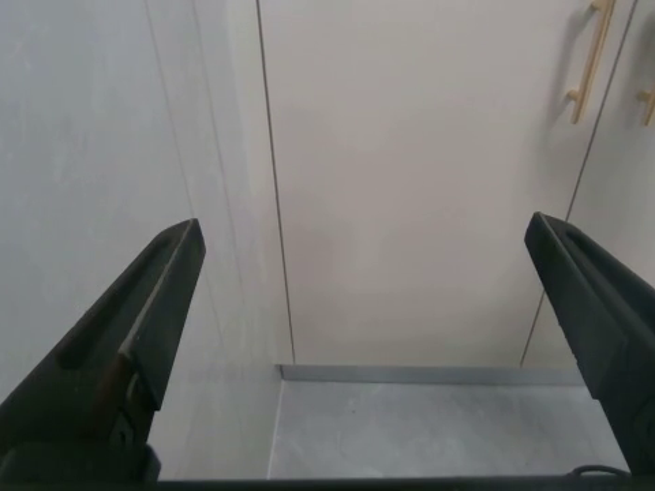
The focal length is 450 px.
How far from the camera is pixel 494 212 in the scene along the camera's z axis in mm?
606

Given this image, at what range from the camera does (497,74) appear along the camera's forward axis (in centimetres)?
50.7

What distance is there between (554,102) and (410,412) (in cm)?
56.2

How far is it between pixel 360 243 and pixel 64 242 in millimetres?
463

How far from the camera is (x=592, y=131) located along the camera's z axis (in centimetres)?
54.2

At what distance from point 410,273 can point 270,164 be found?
10.41 inches

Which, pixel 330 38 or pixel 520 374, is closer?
pixel 330 38

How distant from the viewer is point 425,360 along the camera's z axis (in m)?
0.780

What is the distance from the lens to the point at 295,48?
0.504 m

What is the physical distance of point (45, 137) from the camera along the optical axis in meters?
0.206

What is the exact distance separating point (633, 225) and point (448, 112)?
322 mm

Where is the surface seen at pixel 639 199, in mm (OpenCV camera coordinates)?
(420, -62, 587)

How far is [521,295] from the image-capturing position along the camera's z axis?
0.681 meters

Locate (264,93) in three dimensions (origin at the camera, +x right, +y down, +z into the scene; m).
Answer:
(-0.075, -0.182, 0.533)

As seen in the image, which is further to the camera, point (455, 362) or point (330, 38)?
point (455, 362)

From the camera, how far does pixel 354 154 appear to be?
57.2cm

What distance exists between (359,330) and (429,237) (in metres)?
0.213

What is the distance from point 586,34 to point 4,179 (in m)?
0.551

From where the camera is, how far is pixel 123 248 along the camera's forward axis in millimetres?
275

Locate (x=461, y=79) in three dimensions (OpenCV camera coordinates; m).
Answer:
(0.156, -0.192, 0.513)

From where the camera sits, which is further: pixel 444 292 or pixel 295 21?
pixel 444 292
